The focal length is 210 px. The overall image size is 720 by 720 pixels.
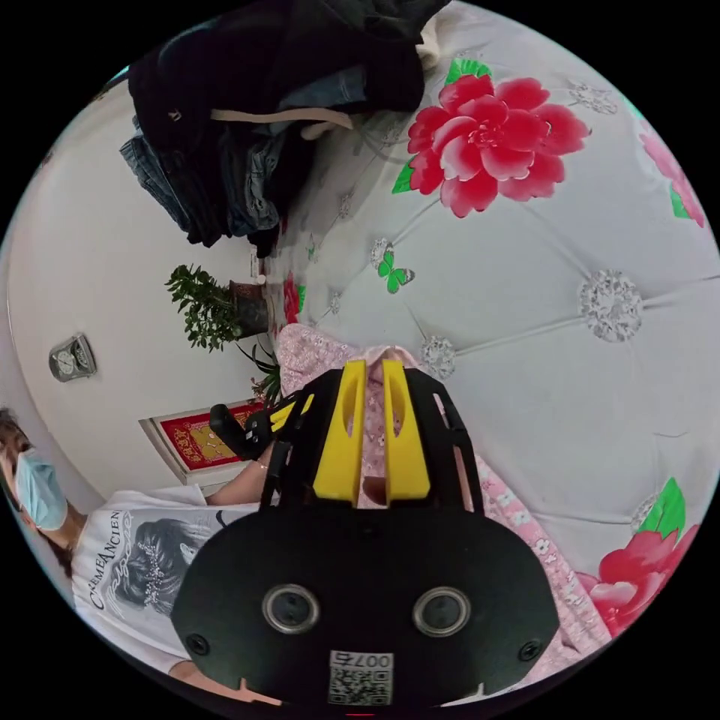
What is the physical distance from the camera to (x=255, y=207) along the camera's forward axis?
0.393m

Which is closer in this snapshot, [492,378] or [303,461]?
[303,461]

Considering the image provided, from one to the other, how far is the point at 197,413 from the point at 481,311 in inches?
76.06

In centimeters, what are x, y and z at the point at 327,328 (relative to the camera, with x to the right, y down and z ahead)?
(-5.4, -6.5, 34.2)

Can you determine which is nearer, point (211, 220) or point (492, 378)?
point (492, 378)

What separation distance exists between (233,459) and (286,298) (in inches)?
74.13

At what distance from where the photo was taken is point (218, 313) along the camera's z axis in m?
0.755

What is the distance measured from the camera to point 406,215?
0.157m

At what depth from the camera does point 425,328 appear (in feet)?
0.537

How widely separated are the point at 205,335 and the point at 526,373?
3.503 ft

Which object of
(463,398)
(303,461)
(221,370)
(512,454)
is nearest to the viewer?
(303,461)

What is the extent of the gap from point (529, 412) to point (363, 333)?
18.9 cm

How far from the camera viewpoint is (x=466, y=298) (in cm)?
12.7

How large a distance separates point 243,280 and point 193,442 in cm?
147.2

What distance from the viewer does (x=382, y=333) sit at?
8.43 inches

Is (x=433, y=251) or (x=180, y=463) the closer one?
(x=433, y=251)

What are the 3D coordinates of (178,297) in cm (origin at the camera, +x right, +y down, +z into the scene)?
(-80.6, -30.9, 69.4)

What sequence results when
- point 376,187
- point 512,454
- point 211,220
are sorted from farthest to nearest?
point 211,220 → point 376,187 → point 512,454

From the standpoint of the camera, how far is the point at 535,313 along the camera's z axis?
3.50 inches

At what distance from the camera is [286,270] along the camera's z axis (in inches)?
22.36

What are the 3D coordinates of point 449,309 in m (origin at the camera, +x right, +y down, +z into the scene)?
(0.065, -0.042, 0.141)

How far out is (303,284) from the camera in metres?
0.429

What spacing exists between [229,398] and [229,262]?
97.1 centimetres
